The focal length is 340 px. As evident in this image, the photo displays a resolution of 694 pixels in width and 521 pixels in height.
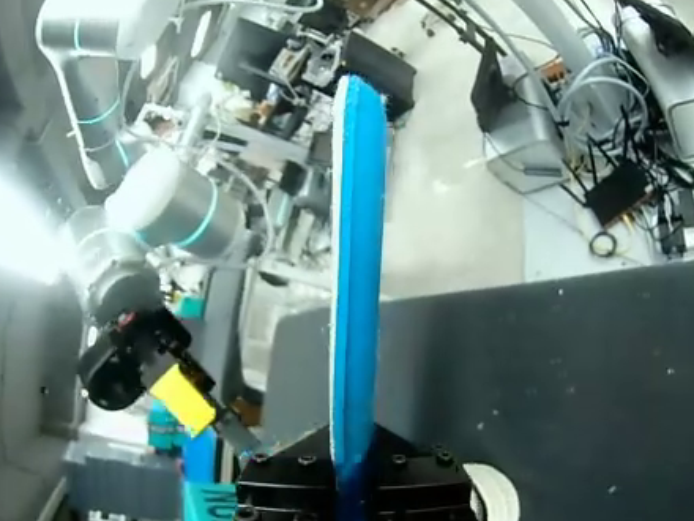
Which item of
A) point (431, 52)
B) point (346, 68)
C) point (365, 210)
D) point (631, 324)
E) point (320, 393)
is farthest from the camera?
point (431, 52)

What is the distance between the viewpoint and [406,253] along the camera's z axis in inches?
63.28

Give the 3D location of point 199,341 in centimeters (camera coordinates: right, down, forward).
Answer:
(-96.8, 50.6, 198.3)

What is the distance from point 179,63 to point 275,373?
18.435 feet

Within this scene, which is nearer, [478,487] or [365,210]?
[365,210]

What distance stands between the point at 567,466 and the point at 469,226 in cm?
122.6

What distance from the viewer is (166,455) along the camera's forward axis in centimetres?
137.6

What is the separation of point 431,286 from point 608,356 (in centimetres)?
124.1

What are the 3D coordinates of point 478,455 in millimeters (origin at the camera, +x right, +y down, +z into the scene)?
(103, 147, 211)

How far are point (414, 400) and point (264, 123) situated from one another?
7.584 ft

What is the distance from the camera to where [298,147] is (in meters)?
2.09

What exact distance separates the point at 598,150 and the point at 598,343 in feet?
2.73

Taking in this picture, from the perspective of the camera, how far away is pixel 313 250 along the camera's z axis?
2.54 m

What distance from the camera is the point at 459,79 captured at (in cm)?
161.7

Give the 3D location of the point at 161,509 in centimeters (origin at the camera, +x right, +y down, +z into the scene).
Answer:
(-99.9, 125.6, 118.0)

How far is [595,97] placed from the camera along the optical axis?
2.055 feet

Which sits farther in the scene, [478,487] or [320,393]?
[320,393]

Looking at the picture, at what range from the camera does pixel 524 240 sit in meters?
0.95

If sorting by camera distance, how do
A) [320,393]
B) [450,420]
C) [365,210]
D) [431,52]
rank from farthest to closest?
[431,52], [320,393], [450,420], [365,210]

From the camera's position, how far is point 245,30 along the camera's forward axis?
163.0cm

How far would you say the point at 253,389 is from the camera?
3.973 feet

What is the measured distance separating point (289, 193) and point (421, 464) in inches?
94.13

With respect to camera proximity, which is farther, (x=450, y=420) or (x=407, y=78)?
(x=407, y=78)
